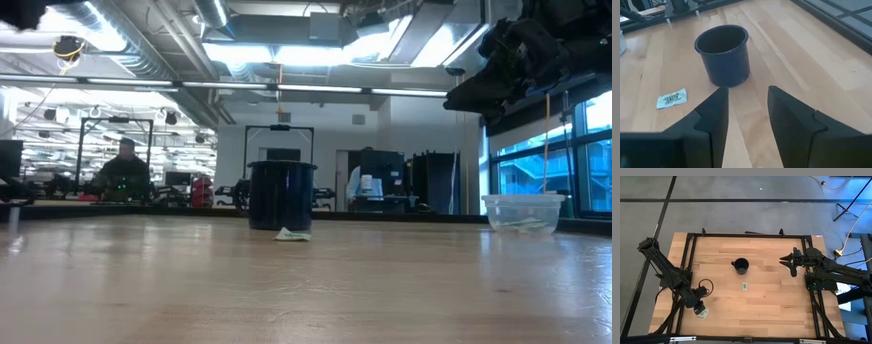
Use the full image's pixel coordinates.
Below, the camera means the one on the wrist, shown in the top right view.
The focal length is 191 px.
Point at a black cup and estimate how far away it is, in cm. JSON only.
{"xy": [725, 55], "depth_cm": 32.0}
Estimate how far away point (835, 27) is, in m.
0.455
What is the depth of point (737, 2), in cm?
70.8
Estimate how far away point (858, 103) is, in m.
0.298
